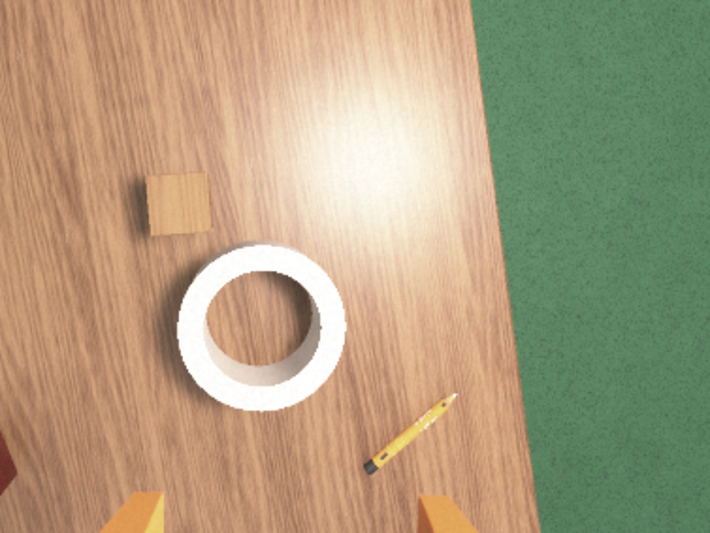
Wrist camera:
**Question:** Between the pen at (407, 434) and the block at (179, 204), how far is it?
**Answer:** 23.5cm

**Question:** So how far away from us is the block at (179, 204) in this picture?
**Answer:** 38.0cm

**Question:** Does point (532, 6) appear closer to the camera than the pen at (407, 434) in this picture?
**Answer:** no

